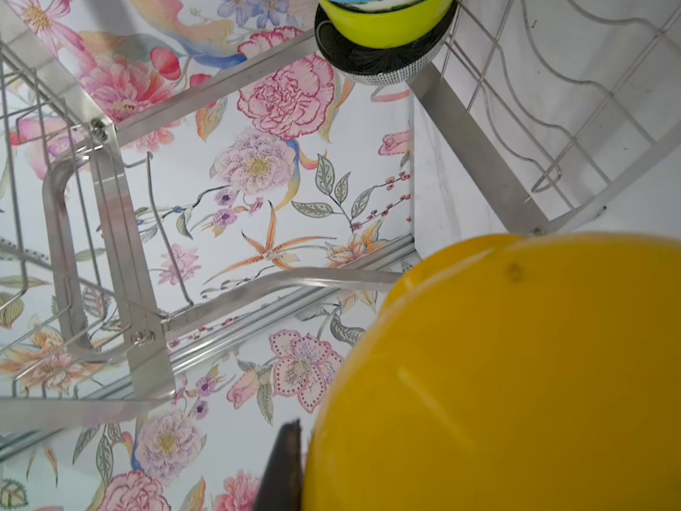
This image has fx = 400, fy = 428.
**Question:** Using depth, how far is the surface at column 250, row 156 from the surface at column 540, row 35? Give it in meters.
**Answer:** Around 0.404 m.

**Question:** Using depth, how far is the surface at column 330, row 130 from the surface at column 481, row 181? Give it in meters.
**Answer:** Around 0.311 m.

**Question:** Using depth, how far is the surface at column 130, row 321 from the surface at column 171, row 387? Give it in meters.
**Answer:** Around 0.059 m.

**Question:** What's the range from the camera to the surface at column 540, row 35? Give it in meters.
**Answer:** I'd say 0.235 m.

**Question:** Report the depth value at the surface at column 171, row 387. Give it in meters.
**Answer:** Estimated at 0.277 m.

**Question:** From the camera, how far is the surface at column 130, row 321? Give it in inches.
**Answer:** It's 11.6 in away.

